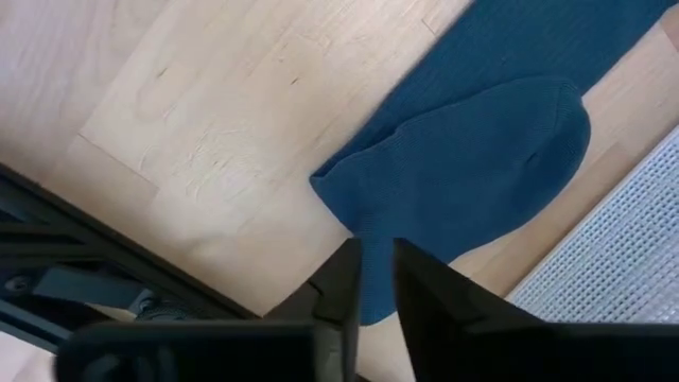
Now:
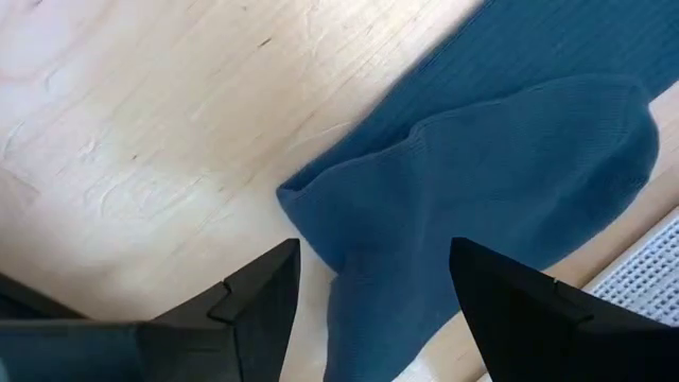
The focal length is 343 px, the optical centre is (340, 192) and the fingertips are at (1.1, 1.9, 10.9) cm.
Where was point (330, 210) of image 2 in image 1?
[346, 188]
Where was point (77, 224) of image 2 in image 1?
[182, 209]
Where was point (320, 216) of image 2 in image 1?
[339, 194]
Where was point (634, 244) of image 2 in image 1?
[598, 204]
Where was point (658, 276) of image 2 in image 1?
[610, 227]
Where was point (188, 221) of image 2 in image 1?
[251, 203]
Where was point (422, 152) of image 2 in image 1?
[408, 143]
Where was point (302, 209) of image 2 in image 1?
[326, 190]
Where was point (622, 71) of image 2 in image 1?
[554, 72]
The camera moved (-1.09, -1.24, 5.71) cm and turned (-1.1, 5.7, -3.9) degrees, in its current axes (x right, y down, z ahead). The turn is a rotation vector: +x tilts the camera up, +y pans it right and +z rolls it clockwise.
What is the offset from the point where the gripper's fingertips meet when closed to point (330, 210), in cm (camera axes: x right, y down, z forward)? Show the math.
Match in image 1: (346, 188)
Lens distortion: small
Corrected for the turn = (346, 188) rotated by (1.1, -5.7, 3.9) degrees = (312, 181)
Shift in y = 181 - 210 = -29 px
Pixels from centre = 181 - 192 = -11 px
Depth = (focal length * move down - pixels from centre * move ahead) / shift = (343 * (-1.24) - (-11) * 5.71) / (-29) = (-425.32 - (-62.81)) / (-29) = -362.51 / (-29) = 12.5 cm
Right of the camera = (x - centre x) * depth / focal length = (330 - 340) * 12.5 / 343 = -0.4 cm
Down from the camera = (y - centre y) * depth / focal length = (210 - 192) * 12.5 / 343 = 0.7 cm
Offset = (right, down, depth) - fingertips = (-0.4, 0.7, 12.5) - (1.1, 1.9, 10.9) = (-1.5, -1.2, 1.6) cm
Between the fingers? no
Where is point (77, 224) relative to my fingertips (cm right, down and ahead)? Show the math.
Match in image 1: (182, 209)
Lens distortion: small
Corrected for the turn = (182, 209) rotated by (1.1, -5.7, 3.9) degrees = (138, 191)
Shift in x = 138 - 77 = 61 px
Pixels from centre = 138 - 340 = -202 px
Depth = (focal length * move right - pixels from centre * move ahead) / shift = (343 * (-1.09) - (-202) * 5.71) / 61 = (-373.87 - (-1153.42)) / 61 = 779.55 / 61 = 12.8 cm
Right of the camera ~ -10.0 cm
Down from the camera ~ 1.2 cm
Offset = (right, down, depth) - fingertips = (-10.0, 1.2, 12.8) - (1.1, 1.9, 10.9) = (-11.1, -0.7, 1.9) cm
Between the fingers? no
